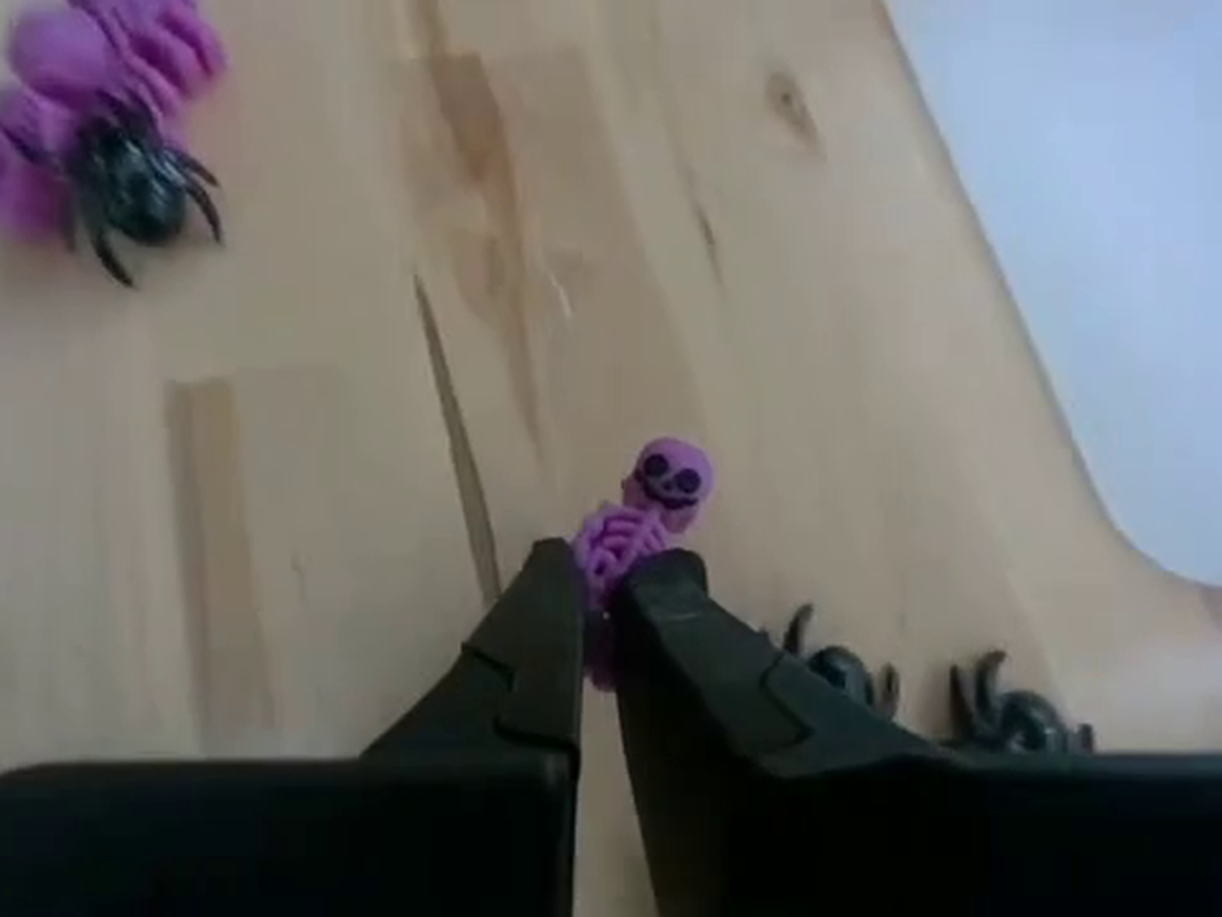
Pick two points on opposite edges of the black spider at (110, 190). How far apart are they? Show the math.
Physical size ~ 2.1 cm
Opposite edges: (65, 215), (182, 152)
Size in pixels = sqrt((182 - 65)**2 + (215 - 152)**2) = 133 px
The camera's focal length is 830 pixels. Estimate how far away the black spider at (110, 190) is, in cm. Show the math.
Distance = focal length * physical size / size in pixels = 830 * 2.1 / 133 = 13.1 cm
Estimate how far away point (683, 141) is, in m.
0.164
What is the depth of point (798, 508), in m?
0.138
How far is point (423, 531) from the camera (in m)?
0.130
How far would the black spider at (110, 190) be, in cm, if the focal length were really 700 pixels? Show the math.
Distance = focal length * physical size / size in pixels = 700 * 2.1 / 133 = 11.1 cm
